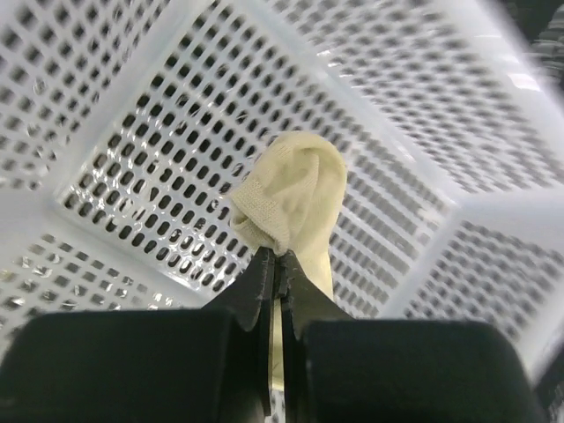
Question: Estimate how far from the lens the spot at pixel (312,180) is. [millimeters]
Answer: Estimated at 142 mm.

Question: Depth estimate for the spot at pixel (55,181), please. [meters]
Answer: Around 0.210 m.

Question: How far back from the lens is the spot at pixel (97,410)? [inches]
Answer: Depth: 1.1 in.

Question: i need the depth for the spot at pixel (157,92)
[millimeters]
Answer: The camera is 223 mm from the spot at pixel (157,92).

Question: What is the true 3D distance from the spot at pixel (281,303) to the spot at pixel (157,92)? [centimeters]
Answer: Straight line: 18.8 cm.

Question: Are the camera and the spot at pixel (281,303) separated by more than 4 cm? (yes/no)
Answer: Yes.

